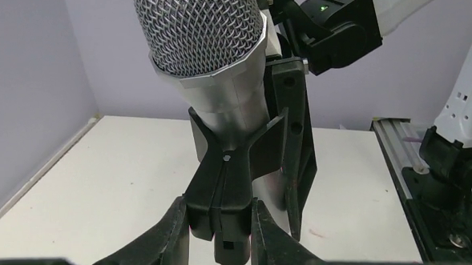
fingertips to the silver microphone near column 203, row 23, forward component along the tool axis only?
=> approximately 1.4 in
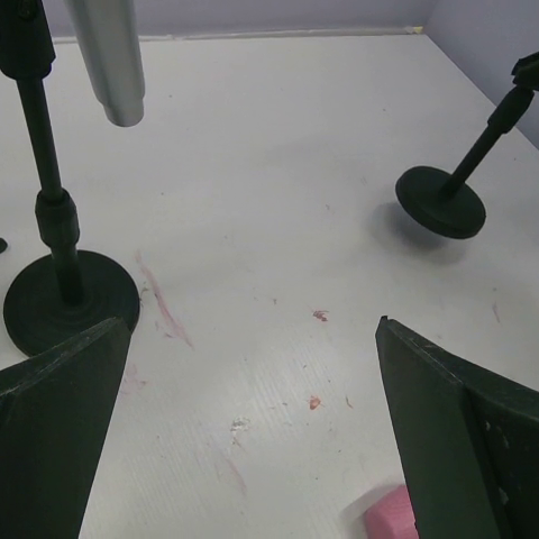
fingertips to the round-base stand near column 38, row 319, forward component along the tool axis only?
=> approximately 4.7 in
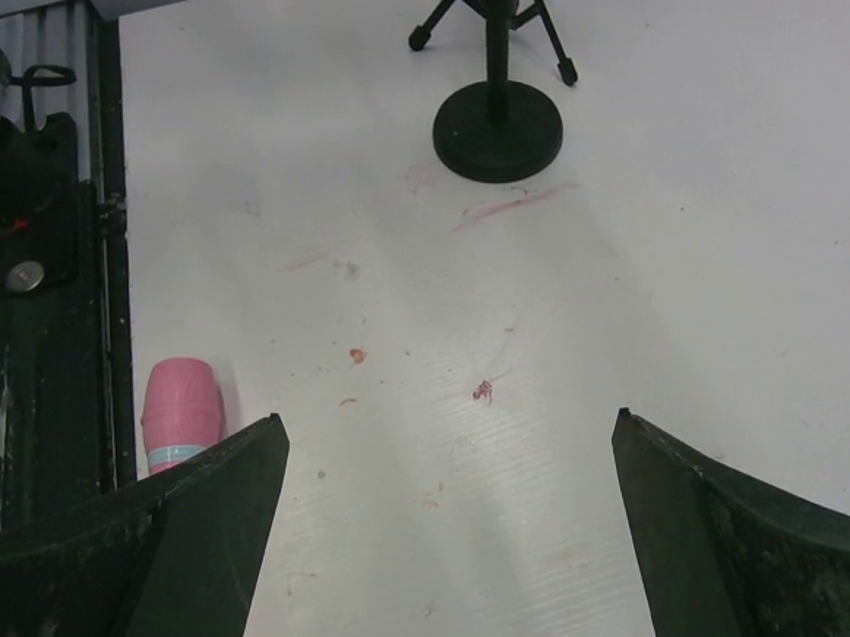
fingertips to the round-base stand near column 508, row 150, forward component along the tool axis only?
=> approximately 13.5 in
